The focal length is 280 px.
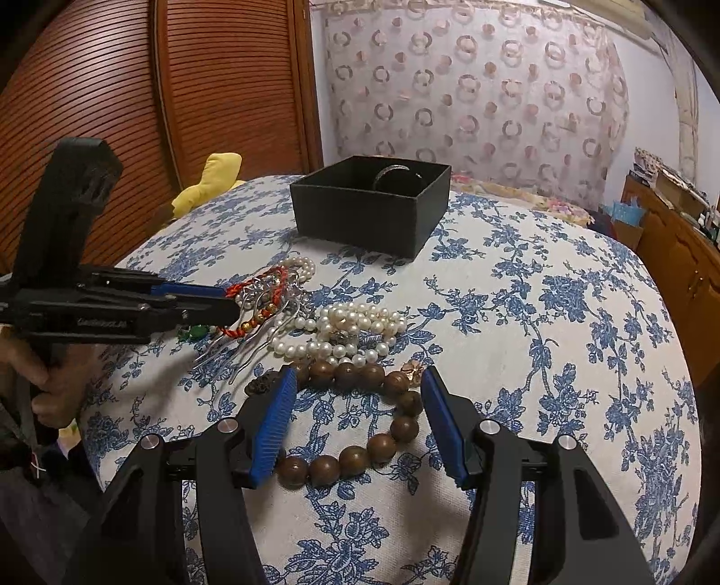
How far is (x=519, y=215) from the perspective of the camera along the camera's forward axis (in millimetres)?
304

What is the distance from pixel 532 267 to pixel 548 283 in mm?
26

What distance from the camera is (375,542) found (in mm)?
86

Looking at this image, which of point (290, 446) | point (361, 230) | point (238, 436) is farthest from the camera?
point (361, 230)

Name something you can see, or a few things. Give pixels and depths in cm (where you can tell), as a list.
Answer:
- brown wooden bead bracelet (356, 454)
- yellow cloth (212, 180): 59.3 cm

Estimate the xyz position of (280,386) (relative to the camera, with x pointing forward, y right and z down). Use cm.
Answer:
(10.4, -3.1, 3.3)

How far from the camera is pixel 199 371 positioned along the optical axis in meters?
0.16

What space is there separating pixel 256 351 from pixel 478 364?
14.0 centimetres

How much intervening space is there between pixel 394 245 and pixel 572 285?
17.2cm

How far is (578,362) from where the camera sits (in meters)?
0.14

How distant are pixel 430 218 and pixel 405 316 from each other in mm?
113

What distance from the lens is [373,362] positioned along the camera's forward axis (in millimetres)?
158

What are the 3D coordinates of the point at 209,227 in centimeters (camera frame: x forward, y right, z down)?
(33.4, -20.8, -10.6)

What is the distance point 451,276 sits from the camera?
0.22 m

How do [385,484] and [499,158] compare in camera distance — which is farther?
[499,158]

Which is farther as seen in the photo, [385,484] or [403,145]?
[403,145]

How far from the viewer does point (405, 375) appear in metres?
0.14

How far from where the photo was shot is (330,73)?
5.486 ft
